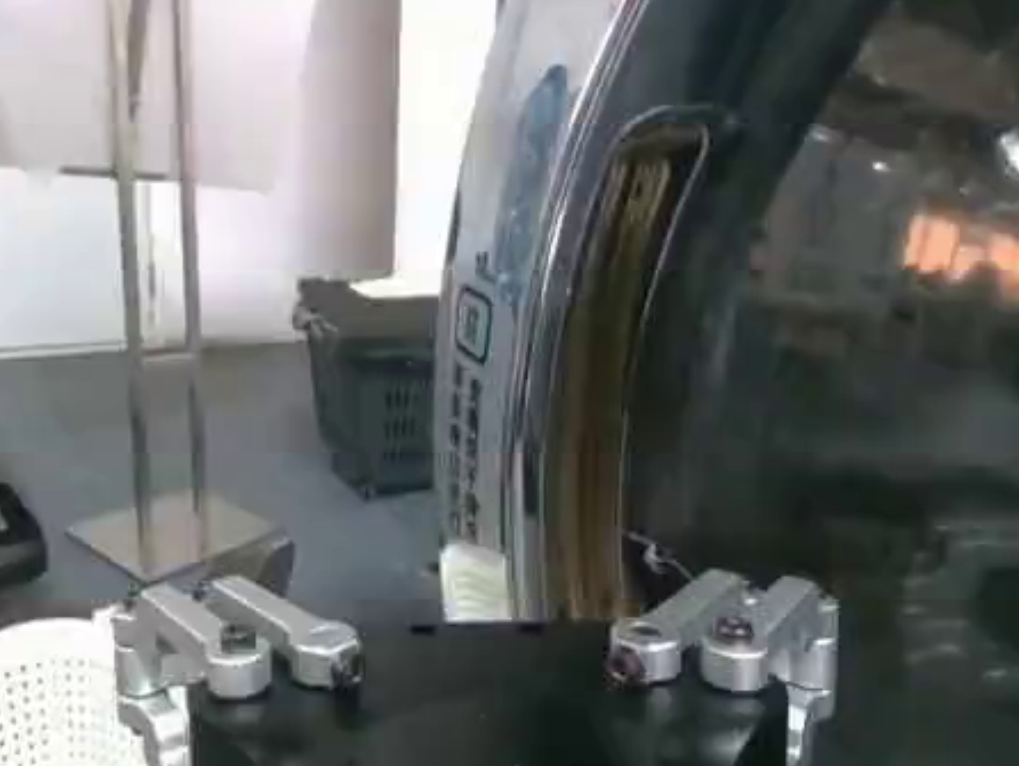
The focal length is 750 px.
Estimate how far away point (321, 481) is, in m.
1.71
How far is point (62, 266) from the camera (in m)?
2.65
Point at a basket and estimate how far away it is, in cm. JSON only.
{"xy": [371, 337], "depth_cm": 152.2}
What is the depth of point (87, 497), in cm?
155.0
